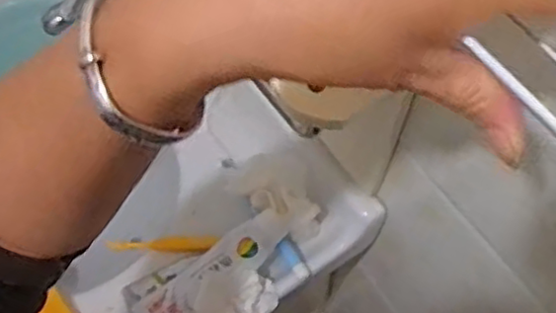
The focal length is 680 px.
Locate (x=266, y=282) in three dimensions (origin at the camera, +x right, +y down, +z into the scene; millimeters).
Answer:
(-12, 125, 675)

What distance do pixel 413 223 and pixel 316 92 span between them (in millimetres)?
256

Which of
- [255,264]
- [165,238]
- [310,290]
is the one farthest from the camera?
[310,290]

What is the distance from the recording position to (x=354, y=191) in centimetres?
69.3

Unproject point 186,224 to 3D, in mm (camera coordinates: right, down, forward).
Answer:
(-106, 79, 783)

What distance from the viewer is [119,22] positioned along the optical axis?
226 millimetres

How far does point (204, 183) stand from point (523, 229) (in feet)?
1.218

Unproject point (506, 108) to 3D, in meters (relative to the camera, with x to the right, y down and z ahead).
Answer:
(0.078, -0.017, 0.234)

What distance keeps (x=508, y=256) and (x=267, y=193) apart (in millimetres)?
253

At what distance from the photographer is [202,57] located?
0.215m

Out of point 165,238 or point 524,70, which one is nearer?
point 524,70

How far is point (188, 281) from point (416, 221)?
0.234 m

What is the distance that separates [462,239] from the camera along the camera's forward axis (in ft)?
2.060

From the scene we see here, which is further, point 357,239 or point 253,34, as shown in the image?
point 357,239

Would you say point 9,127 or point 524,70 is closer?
point 9,127

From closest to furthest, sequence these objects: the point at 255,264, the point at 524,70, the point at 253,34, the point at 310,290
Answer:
the point at 253,34 < the point at 524,70 < the point at 255,264 < the point at 310,290

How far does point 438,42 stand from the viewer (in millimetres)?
211

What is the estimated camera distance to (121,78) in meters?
0.224

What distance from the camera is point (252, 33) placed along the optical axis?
0.209 m

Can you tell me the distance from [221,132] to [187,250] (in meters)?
0.138

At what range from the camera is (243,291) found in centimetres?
65.8

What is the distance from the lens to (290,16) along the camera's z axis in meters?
0.206

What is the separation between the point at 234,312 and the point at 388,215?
18.9 cm
